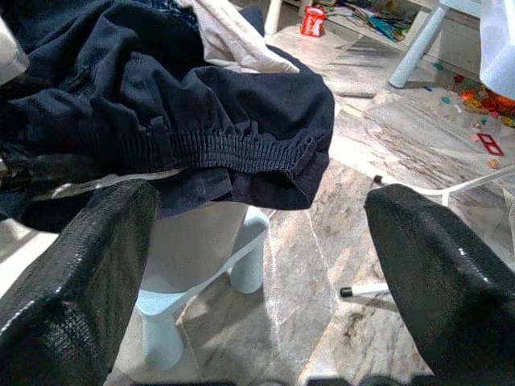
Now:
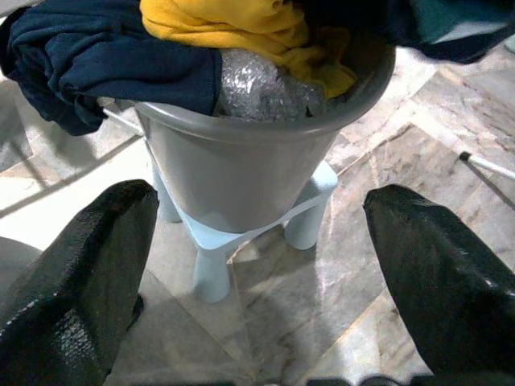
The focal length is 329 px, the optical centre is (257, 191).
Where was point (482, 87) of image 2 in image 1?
[379, 118]
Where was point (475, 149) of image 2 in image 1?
[384, 171]
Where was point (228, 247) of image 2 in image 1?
[176, 306]
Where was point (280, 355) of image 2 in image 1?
out of view
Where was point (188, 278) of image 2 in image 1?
[138, 349]
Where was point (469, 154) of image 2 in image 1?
[381, 177]
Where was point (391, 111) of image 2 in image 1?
hidden
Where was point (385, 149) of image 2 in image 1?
hidden
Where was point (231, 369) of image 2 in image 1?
out of view
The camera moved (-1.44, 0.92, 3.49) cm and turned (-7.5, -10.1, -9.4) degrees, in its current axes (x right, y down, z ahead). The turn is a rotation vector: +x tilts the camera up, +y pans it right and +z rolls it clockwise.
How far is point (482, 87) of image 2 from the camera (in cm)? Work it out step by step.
Match in image 1: (379, 118)
Lens distortion: small
Without the rotation = (379, 118) rotated by (7.5, 10.1, 9.4) degrees = (472, 91)
Shift in x = 472 - 482 = -10 px
Pixels from centre = 472 - 257 = 215 px
Depth = (focal length * move right - pixels from centre * move ahead) / shift = (329 * (-1.44) - 215 * 3.49) / (-10) = (-473.76 - 750.35) / (-10) = -1224.11 / (-10) = 122.4 cm
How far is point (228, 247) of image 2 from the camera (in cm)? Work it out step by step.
Match in image 1: (176, 306)
Lens distortion: small
Without the rotation = (176, 306) rotated by (7.5, 10.1, 9.4) degrees = (224, 248)
Shift in x = 224 - 228 = -4 px, too small to triangulate
Depth ≈ 54.7 cm
